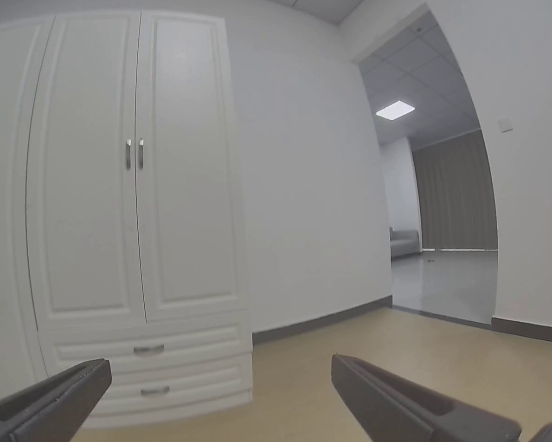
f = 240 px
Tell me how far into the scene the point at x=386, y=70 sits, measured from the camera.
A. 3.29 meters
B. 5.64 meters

A.

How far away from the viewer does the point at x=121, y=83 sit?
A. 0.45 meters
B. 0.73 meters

B.

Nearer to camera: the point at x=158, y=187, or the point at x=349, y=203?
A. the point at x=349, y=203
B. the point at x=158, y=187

B.

